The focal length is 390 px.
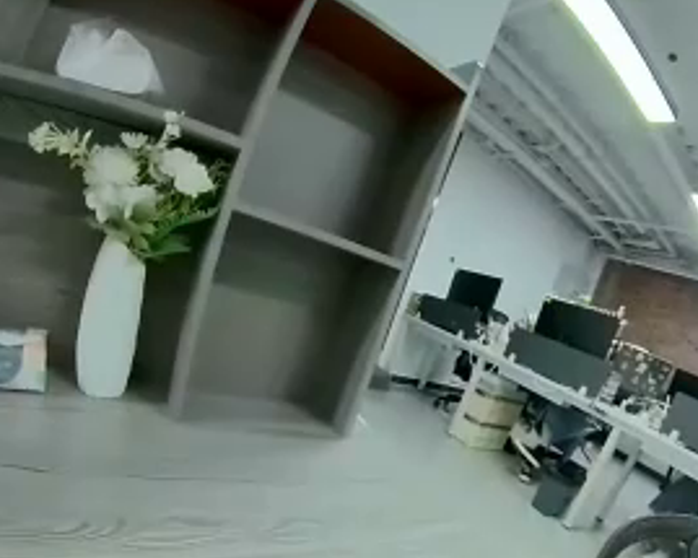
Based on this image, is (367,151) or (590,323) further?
(590,323)

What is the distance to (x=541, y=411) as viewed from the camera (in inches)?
102.77

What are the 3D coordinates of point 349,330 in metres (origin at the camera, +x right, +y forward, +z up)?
(-0.001, 0.630, -0.082)

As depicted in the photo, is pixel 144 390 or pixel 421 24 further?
pixel 421 24

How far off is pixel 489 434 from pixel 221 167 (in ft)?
9.552

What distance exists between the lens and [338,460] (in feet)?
1.565

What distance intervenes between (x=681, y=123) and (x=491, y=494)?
9.836 ft

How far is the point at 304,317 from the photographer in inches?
25.04

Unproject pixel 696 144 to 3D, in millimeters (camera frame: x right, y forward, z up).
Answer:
(2588, 2407, 1222)

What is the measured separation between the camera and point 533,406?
2.836m

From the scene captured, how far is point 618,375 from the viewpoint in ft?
6.523

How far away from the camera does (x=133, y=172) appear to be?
1.362ft

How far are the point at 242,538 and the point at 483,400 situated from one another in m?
2.788

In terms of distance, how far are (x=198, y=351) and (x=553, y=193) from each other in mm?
4526

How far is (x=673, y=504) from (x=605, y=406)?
0.722m

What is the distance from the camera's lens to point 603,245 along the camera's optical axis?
4.846m

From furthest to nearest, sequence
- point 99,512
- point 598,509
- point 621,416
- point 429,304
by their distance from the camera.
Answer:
1. point 429,304
2. point 598,509
3. point 621,416
4. point 99,512

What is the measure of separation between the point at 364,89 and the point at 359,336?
1.261 feet

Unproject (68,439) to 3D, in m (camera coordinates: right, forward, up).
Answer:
(-0.290, 0.337, -0.145)

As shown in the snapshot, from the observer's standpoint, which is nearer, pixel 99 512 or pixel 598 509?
pixel 99 512

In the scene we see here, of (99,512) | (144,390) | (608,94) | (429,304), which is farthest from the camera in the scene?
(429,304)

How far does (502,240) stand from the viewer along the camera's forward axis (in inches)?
163.82

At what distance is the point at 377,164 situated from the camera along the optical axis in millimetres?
646
